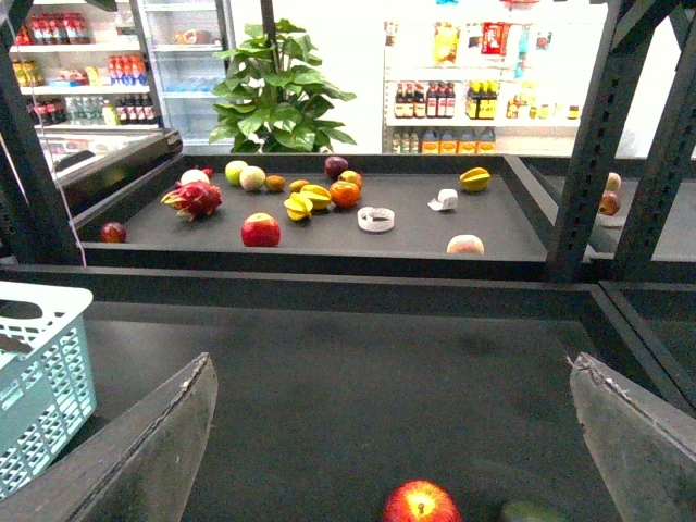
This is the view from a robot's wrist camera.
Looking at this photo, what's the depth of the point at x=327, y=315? 817 millimetres.
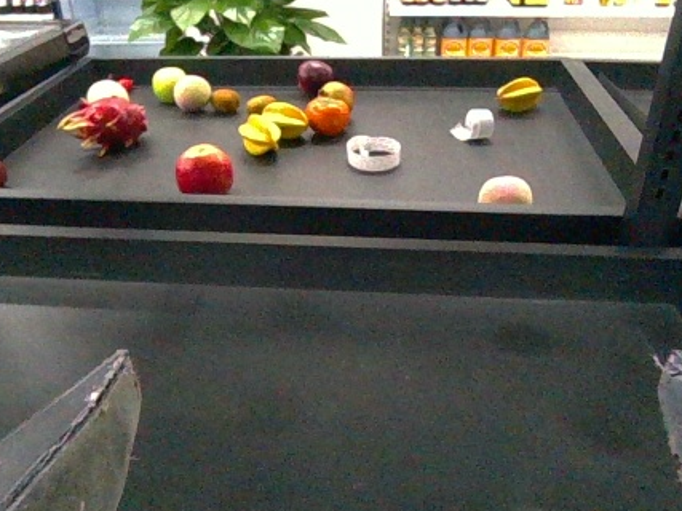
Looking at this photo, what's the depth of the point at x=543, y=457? 611 millimetres.
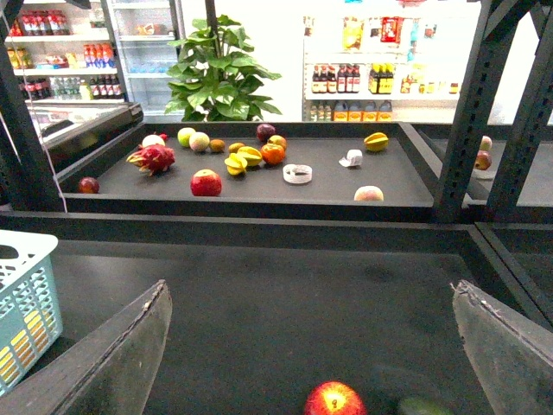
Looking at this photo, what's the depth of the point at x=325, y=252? 806 millimetres.
